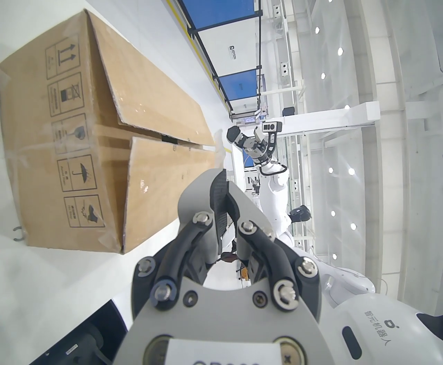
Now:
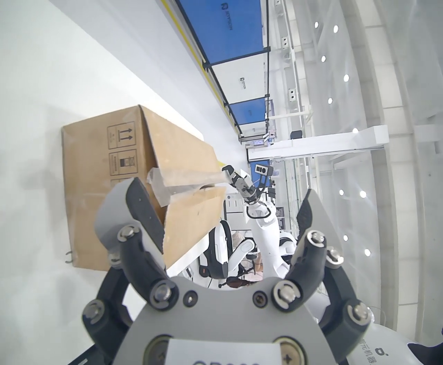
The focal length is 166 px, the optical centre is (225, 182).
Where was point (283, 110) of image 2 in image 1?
[275, 85]
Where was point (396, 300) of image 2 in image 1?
[379, 270]
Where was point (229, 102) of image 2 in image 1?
[218, 74]
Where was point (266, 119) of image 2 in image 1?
[258, 95]
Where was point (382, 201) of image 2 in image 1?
[370, 178]
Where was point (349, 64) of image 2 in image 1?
[344, 36]
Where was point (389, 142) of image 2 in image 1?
[380, 119]
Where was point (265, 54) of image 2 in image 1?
[256, 22]
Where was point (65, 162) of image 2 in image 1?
[1, 109]
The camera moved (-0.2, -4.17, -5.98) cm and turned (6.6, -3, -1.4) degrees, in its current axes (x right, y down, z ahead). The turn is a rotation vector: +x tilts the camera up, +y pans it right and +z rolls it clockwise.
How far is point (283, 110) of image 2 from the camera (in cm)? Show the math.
Same point in image 1: (275, 85)
Lens distortion: small
Without the rotation = (275, 85) rotated by (-6.6, 3, 1.4) degrees = (284, 109)
Disparity in x = 284 − 283 = 1 px, too small to triangulate
Depth ≈ 575.4 cm
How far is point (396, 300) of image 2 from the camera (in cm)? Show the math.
Same point in image 1: (379, 270)
Lens distortion: too large to triangulate
Depth ≈ 389.4 cm
